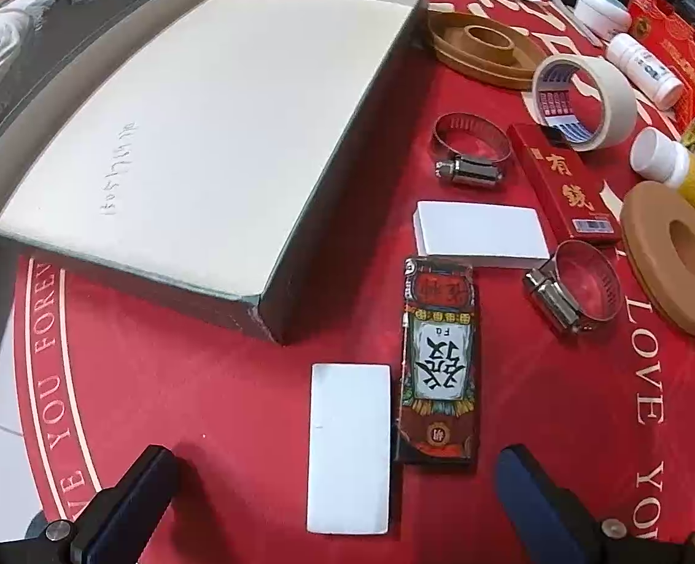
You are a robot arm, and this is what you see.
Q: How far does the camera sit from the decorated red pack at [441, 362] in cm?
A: 10.7
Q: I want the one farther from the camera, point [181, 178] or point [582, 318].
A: point [181, 178]
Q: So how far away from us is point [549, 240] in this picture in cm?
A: 14.2
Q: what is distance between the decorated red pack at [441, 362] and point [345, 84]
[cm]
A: 14.5
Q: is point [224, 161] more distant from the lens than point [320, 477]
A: Yes
